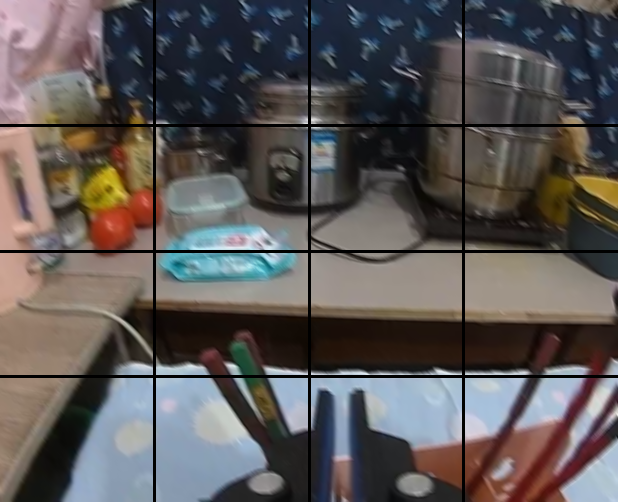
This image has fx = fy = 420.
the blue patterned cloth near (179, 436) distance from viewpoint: 372 millimetres
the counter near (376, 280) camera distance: 618 millimetres
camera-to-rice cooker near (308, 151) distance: 774 millimetres
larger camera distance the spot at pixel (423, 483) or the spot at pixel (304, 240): The spot at pixel (304, 240)
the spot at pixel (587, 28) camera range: 800 millimetres
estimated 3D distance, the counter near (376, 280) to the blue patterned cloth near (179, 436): 365 millimetres
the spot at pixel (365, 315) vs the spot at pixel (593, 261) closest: The spot at pixel (365, 315)
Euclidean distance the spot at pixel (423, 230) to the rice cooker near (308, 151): 265 millimetres
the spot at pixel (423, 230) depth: 776 millimetres
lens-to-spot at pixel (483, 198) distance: 713 millimetres
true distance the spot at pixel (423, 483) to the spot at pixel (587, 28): 1194 millimetres
